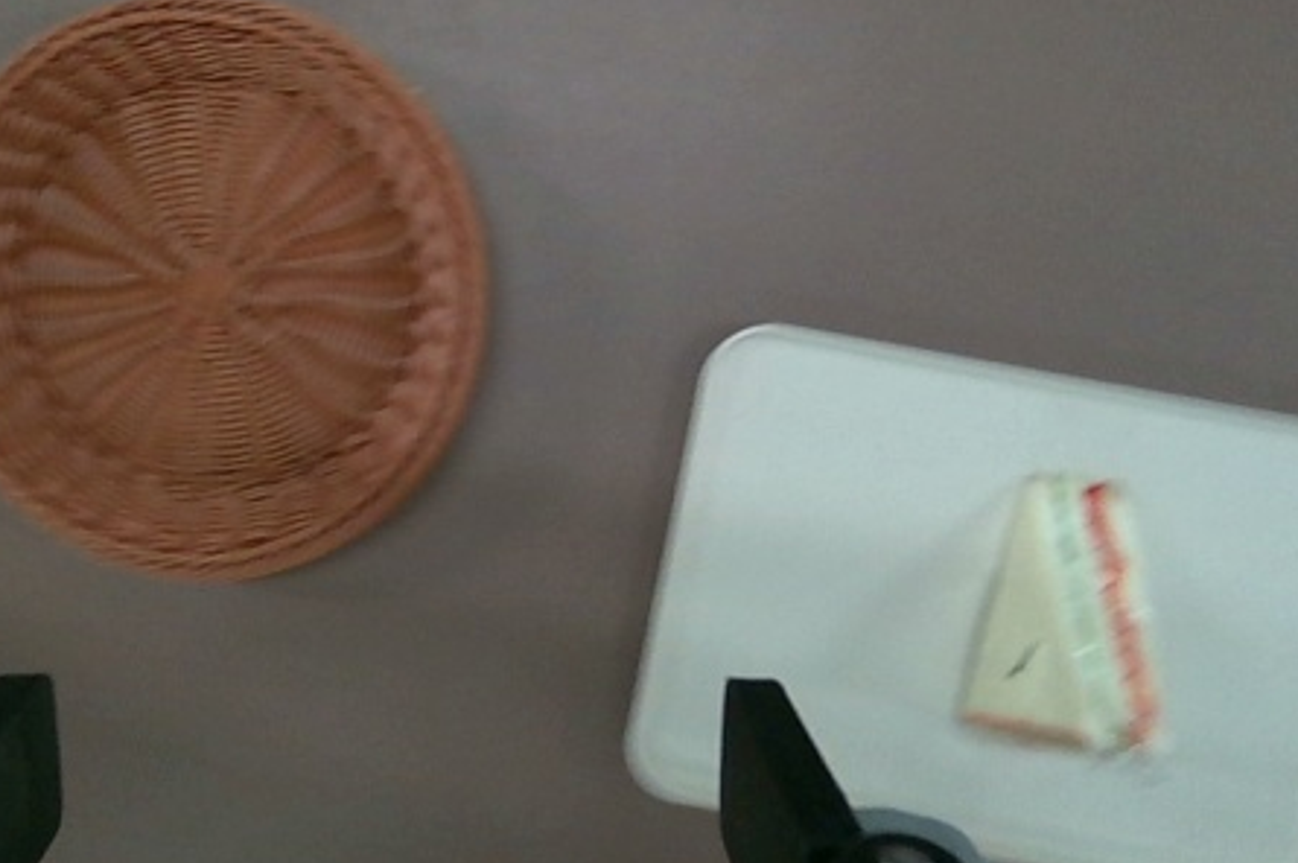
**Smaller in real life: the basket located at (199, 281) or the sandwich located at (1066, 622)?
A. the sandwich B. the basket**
A.

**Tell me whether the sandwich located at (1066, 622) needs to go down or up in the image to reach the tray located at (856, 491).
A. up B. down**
A.

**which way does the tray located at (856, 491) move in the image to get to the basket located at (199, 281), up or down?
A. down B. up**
B.

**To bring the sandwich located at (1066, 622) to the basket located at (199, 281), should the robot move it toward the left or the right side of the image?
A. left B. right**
A.

